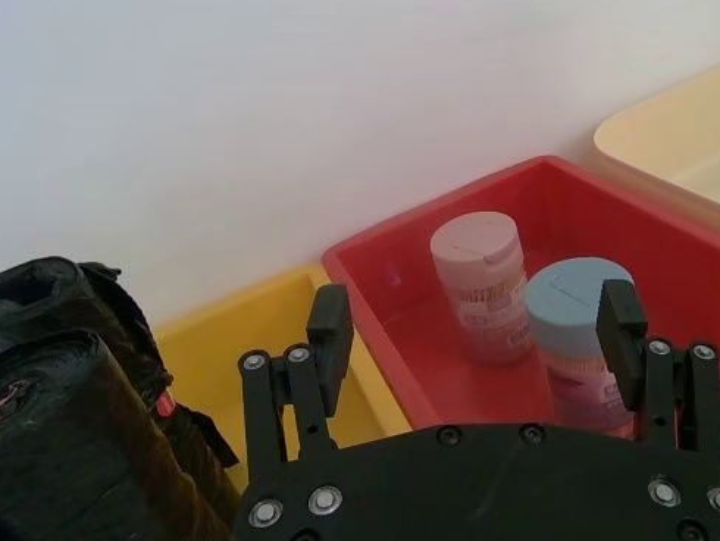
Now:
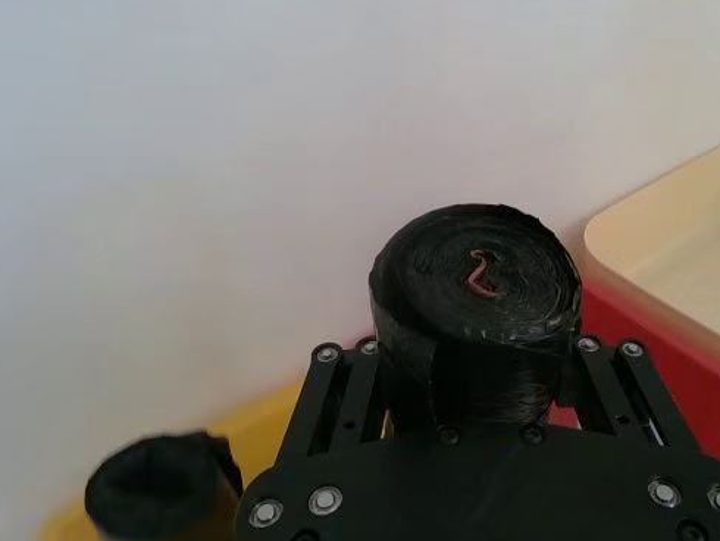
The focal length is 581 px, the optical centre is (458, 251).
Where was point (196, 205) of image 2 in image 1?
[130, 75]
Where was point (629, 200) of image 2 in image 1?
[656, 96]
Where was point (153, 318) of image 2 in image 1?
[103, 188]
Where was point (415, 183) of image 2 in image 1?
[372, 64]
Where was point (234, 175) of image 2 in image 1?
[165, 46]
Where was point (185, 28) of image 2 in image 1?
out of view
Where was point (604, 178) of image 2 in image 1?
[619, 71]
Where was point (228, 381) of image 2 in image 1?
[192, 263]
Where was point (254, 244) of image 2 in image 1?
[199, 120]
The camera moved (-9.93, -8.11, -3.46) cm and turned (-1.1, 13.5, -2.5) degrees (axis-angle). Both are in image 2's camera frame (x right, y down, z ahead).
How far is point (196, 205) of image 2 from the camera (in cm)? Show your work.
Match in image 1: (130, 75)
Lens distortion: small
Without the rotation = (130, 75) rotated by (1.1, -13.5, 2.5) degrees = (-75, 8)
Parallax in x = -75 - 196 = -271 px
Pixels from centre = -75 - 458 = -533 px
Depth = (focal length * move right - pixels from centre * move ahead) / parallax = (581 * (-9.93) - (-533) * (-3.46)) / (-271) = (-5769.33 - 1844.18) / (-271) = -7613.51 / (-271) = 28.1 cm
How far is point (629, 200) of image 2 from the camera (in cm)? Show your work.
Match in image 1: (656, 96)
Lens distortion: small
Without the rotation = (656, 96) rotated by (1.1, -13.5, 2.5) degrees = (519, 98)
Parallax in x = 519 - 629 = -110 px
Pixels from centre = 519 - 458 = 61 px
Depth = (focal length * move right - pixels from centre * move ahead) / parallax = (581 * (-9.93) - 61 * (-3.46)) / (-110) = (-5769.33 - (-211.06)) / (-110) = -5558.27 / (-110) = 50.5 cm
